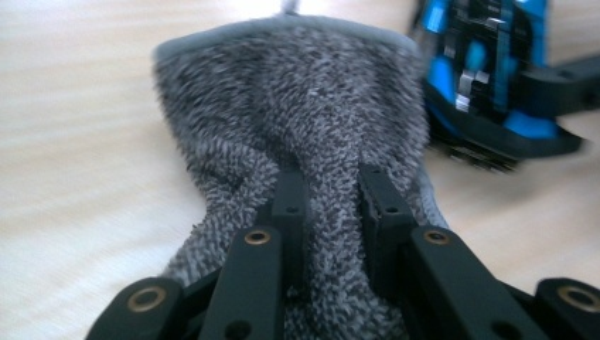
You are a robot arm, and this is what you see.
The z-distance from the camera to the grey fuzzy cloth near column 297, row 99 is 8.8 centimetres.
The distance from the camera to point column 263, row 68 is 8.9 centimetres.
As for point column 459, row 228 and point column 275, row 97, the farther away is point column 459, row 228.
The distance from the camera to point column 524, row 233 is 13.0 centimetres.
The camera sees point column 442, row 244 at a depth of 6.6 centimetres.
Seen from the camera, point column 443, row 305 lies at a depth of 5.2 centimetres.
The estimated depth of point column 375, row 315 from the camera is 7.3 centimetres.
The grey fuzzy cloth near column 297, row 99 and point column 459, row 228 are 8.9 centimetres apart.
